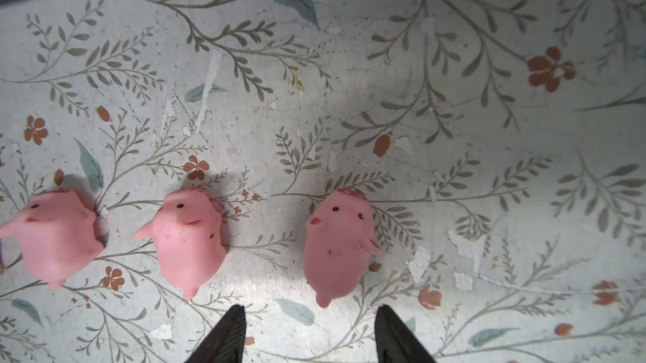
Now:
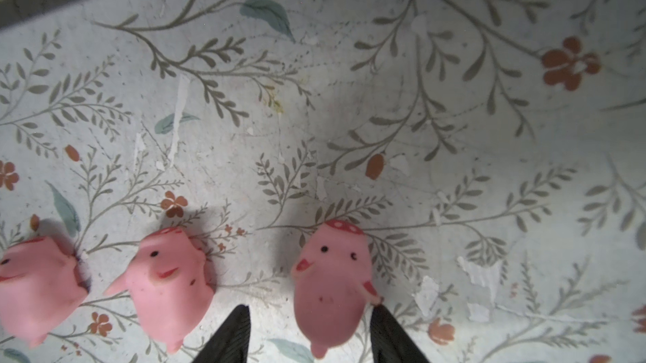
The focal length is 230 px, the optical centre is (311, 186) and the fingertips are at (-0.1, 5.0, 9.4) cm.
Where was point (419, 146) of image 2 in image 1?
[421, 130]
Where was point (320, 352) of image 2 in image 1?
[325, 301]
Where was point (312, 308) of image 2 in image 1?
[320, 260]
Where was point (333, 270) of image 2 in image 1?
[342, 227]
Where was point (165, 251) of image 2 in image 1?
[190, 204]
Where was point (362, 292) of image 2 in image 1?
[366, 247]
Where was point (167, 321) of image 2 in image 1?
[187, 267]
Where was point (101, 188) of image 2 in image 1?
[128, 148]
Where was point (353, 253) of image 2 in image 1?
[360, 214]
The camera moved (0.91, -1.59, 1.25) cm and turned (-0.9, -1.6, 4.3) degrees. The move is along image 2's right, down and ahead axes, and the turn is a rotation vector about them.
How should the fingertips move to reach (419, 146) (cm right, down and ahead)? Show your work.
Same point in image 1: (421, 130)
Lens distortion: small
Corrected for the turn = (421, 130) rotated by (0.9, 1.6, -4.3) degrees = (425, 117)
Parallax in y = 117 - 146 = -29 px
Pixels from centre = 117 - 186 = -69 px
Depth = (focal length × move down - pixels from centre × move ahead) / parallax = (230 × (-1.59) - (-69) × 1.25) / (-29) = (-365.7 - (-86.25)) / (-29) = -279.45 / (-29) = 9.6 cm
Right of the camera = (x - centre x) × depth / focal length = (419 - 311) × 9.6 / 230 = 4.5 cm
Down from the camera = (y - centre y) × depth / focal length = (146 - 186) × 9.6 / 230 = -1.7 cm
From the fingertips = (right, down, depth) - fingertips = (4.5, -1.7, 9.6) - (-0.1, 5.0, 9.4) = (4.6, -6.7, 0.2) cm
Between the fingers? no
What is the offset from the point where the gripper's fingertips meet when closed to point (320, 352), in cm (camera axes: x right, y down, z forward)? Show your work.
Same point in image 1: (325, 301)
Lens distortion: small
Corrected for the turn = (325, 301) rotated by (0.9, 1.6, -4.3) degrees = (340, 295)
Parallax in y = 295 - 352 = -57 px
Pixels from centre = 295 - 186 = 109 px
Depth = (focal length × move down - pixels from centre × move ahead) / parallax = (230 × (-1.59) - 109 × 1.25) / (-57) = (-365.7 - 136.25) / (-57) = -501.95 / (-57) = 8.8 cm
Right of the camera ≈ 0.4 cm
Down from the camera ≈ 6.0 cm
From the fingertips = (right, down, depth) - fingertips = (0.4, 6.0, 8.8) - (-0.1, 5.0, 9.4) = (0.5, 1.0, -0.6) cm
Between the fingers? yes
